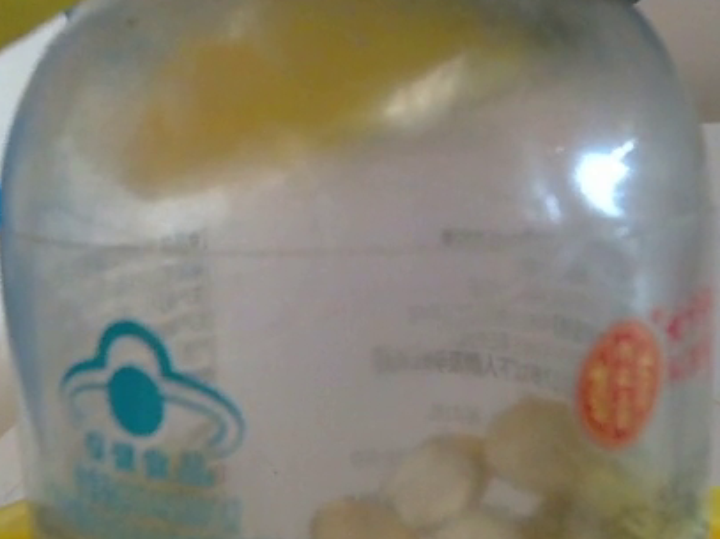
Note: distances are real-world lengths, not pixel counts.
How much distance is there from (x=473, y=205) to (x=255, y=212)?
0.053ft

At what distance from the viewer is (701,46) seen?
1.953 feet

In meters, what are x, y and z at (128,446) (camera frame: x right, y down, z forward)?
(-0.017, 0.013, 0.053)

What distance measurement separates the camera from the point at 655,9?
0.597 meters

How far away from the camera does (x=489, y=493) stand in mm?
51

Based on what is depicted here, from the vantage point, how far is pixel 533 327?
5.2cm

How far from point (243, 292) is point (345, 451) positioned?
0.045ft

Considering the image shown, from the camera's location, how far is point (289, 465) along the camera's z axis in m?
0.051

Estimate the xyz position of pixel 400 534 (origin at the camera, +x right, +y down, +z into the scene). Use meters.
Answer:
(0.003, 0.019, 0.050)

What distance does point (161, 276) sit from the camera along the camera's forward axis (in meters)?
0.052

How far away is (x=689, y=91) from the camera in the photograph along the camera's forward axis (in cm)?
62.1

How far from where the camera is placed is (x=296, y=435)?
0.168ft

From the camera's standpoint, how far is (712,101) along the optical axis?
2.026 ft

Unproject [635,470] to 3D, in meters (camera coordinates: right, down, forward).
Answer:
(0.021, 0.015, 0.053)
